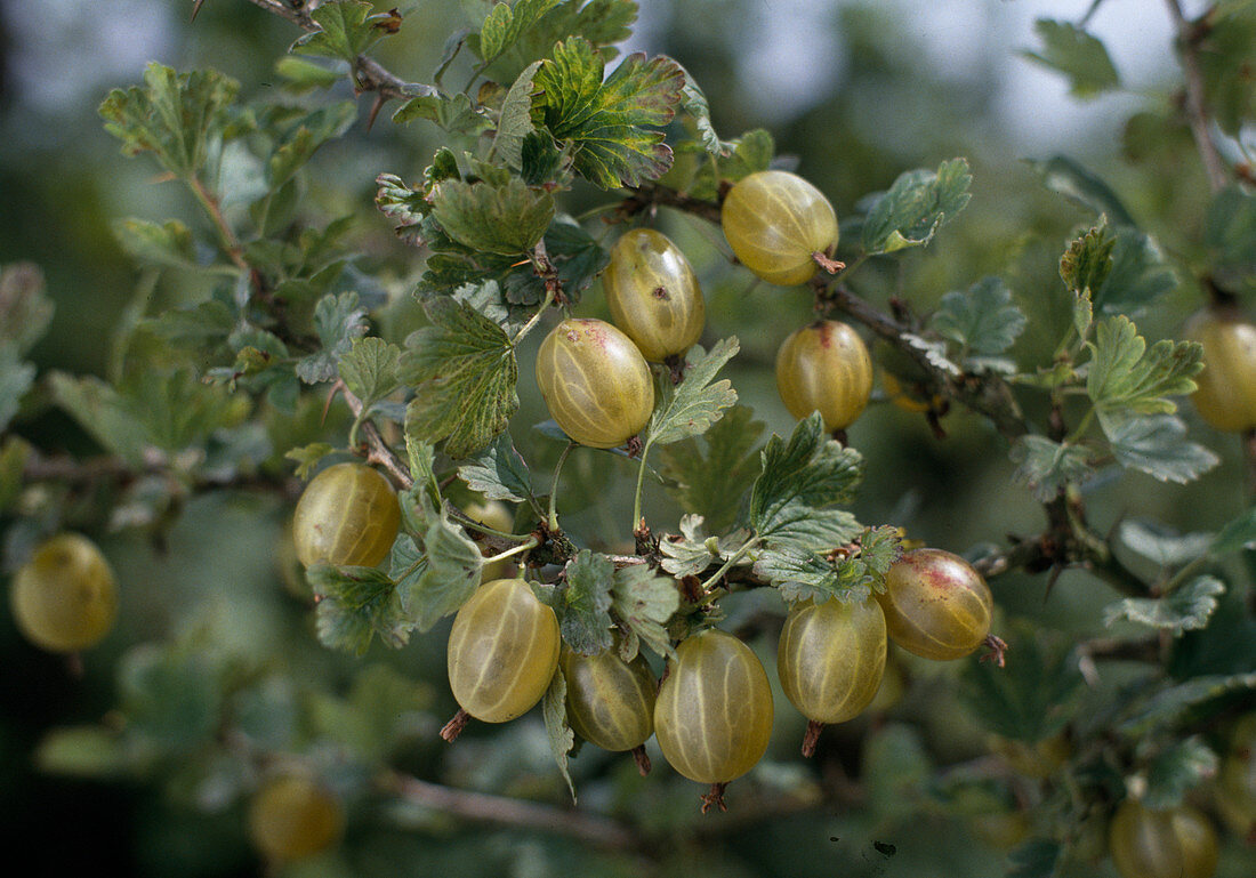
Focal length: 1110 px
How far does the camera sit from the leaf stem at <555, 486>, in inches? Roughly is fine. 6
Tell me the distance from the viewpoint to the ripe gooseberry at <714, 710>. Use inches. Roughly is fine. 6
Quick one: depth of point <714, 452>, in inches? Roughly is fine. 8
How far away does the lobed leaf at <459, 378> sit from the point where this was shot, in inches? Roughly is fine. 6
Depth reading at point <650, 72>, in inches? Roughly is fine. 7
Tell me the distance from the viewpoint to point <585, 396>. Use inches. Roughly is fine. 6
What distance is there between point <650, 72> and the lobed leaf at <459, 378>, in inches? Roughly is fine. 2
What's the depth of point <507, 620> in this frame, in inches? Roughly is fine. 6
